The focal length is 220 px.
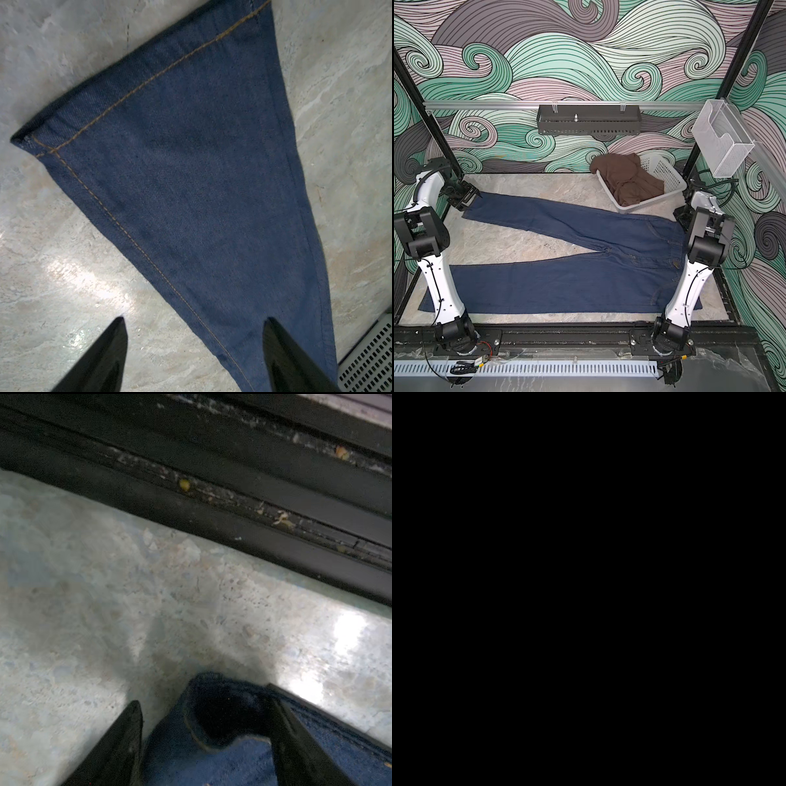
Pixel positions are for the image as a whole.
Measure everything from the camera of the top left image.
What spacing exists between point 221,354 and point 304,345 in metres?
0.186

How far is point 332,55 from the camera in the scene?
6.62 inches

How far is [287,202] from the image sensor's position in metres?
0.214

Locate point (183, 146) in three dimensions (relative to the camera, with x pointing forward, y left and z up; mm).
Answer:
(153, 9, 32)

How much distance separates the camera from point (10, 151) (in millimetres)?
119

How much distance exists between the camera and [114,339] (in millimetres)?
77

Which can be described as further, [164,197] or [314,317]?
[314,317]

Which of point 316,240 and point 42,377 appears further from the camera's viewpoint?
point 316,240

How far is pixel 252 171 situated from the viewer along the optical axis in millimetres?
183

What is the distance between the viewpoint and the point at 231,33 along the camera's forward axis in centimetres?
13.5

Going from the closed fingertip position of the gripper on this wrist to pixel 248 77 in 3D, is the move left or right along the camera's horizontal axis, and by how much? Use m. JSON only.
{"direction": "right", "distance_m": 0.036}

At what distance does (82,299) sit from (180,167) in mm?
127

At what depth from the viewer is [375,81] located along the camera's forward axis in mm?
195

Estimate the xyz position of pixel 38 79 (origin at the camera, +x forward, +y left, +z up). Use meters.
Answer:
(0.111, 0.080, 0.055)

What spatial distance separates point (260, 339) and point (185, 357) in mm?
111

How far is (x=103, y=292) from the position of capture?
180 millimetres

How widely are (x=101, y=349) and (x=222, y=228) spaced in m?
0.138

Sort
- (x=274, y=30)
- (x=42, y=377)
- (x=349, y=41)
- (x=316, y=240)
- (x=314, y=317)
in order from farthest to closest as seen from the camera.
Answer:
1. (x=314, y=317)
2. (x=316, y=240)
3. (x=42, y=377)
4. (x=349, y=41)
5. (x=274, y=30)

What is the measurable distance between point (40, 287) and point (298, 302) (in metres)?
0.304

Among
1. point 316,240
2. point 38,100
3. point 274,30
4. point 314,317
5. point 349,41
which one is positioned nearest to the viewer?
point 38,100

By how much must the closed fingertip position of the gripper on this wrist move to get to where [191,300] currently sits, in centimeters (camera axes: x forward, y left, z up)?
(12.4, 0.4, -4.6)

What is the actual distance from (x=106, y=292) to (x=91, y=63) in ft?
0.511

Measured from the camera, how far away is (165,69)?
0.426 feet

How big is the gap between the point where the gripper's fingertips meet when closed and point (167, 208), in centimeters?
8.8

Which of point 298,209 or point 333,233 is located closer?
point 298,209

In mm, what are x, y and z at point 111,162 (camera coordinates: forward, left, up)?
(140, 54, 20)

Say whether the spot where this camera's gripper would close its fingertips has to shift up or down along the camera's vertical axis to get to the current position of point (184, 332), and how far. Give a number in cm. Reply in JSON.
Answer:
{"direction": "down", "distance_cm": 9.0}
